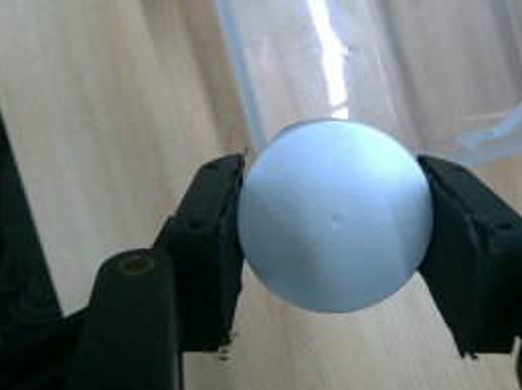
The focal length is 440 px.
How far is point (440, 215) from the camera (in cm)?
8.6
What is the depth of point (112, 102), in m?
0.274
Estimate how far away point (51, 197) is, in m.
0.272
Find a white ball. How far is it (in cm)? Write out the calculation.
Position in the image: (328, 225)
Opposite edges: (239, 216), (431, 216)
Size in pixels = 431 - 239 = 192 px
True size ≈ 3.9 cm
Depth = focal length × true size / size in pixels = 440 × 3.9 / 192 = 8.9 cm
